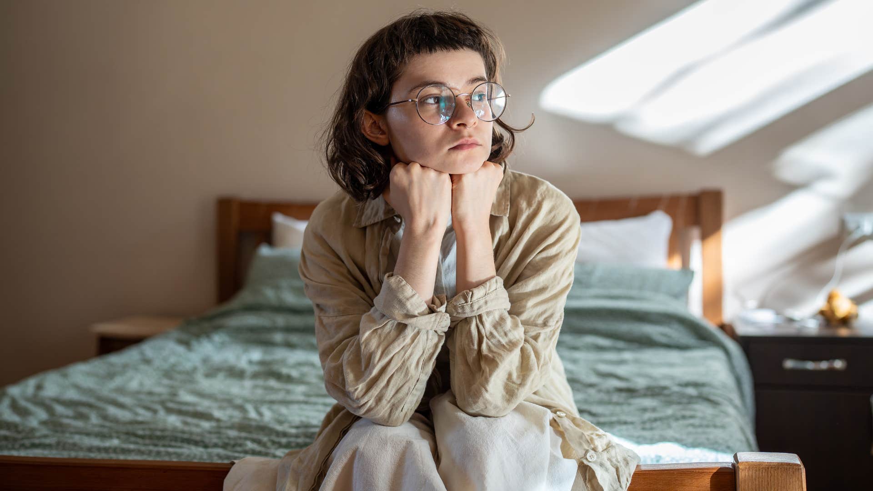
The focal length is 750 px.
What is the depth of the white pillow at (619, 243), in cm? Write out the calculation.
Edges: (580, 232), (669, 239)
Physical size ~ 31.4 cm
Apparent size = sqrt((669 - 580)**2 + (239 - 232)**2) = 89 px
Depth = focal length * physical size / apparent size = 750 * 31.4 / 89 = 264.6 cm
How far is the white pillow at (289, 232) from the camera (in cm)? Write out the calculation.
Edges: (270, 222), (308, 222)
Physical size ~ 14.3 cm
Apparent size = 308 - 270 = 38 px
Depth = focal length * physical size / apparent size = 750 * 14.3 / 38 = 282.2 cm
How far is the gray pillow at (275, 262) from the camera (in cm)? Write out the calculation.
Edges: (245, 277), (300, 277)
Physical size ~ 19.8 cm
Apparent size = 300 - 245 = 55 px
Depth = focal length * physical size / apparent size = 750 * 19.8 / 55 = 270.0 cm
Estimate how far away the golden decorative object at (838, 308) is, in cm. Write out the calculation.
Edges: (826, 297), (856, 318)
Physical size ~ 12.0 cm
Apparent size = sqrt((856 - 826)**2 + (318 - 297)**2) = 37 px
Depth = focal length * physical size / apparent size = 750 * 12.0 / 37 = 243.2 cm
